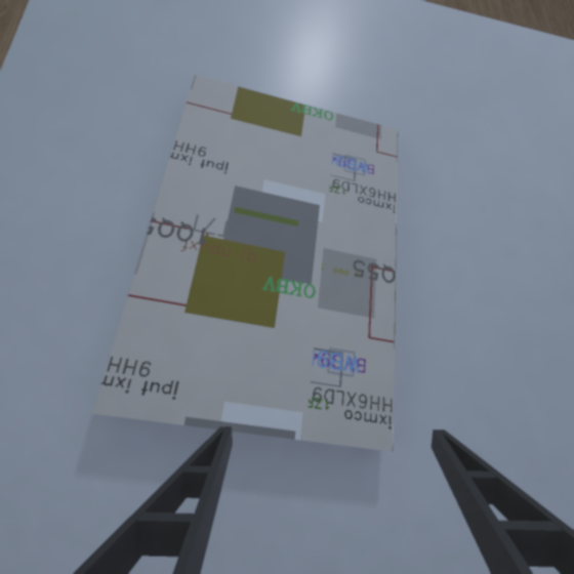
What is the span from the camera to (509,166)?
1.047 feet

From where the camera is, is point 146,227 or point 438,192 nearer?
point 146,227

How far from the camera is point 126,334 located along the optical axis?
191mm

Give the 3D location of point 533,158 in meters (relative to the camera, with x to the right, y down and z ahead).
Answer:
(0.228, -0.119, 0.329)

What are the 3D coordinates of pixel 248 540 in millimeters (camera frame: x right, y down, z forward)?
(-20, 132, 186)

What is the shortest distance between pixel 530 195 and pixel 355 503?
0.290m

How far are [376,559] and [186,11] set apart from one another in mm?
418

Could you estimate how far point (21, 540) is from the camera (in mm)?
167

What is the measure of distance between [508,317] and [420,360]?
3.31 inches

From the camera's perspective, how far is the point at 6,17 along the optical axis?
1.078 meters

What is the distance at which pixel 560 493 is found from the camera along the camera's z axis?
228 millimetres

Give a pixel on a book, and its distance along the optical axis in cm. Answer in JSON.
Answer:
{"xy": [265, 277], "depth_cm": 21.8}

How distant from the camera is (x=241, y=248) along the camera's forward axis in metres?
0.221

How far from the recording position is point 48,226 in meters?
0.218

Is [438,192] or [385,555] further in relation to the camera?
[438,192]

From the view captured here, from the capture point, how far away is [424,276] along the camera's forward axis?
262mm

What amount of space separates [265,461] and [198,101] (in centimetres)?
24.0

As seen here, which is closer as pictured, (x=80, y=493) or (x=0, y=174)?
(x=80, y=493)
